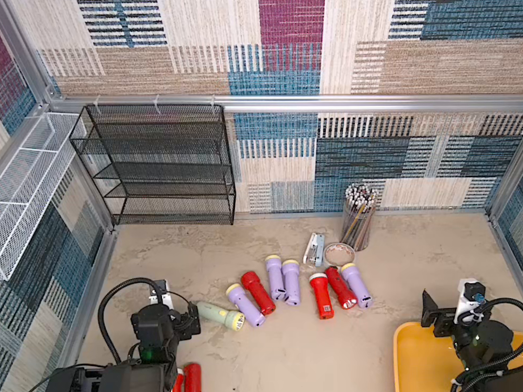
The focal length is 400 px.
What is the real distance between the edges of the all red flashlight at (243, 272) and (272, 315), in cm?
14.0
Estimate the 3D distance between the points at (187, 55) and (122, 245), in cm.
57.5
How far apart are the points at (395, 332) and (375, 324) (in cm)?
10.0
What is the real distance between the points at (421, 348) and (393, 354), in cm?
12.7
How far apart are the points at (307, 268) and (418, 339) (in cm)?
33.6
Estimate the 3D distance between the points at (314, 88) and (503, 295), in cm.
71.2
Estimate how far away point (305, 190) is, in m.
1.206
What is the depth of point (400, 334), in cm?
89.7
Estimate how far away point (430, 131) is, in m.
1.062
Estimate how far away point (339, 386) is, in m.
0.884
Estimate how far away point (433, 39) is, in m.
0.864
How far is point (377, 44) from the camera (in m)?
0.872
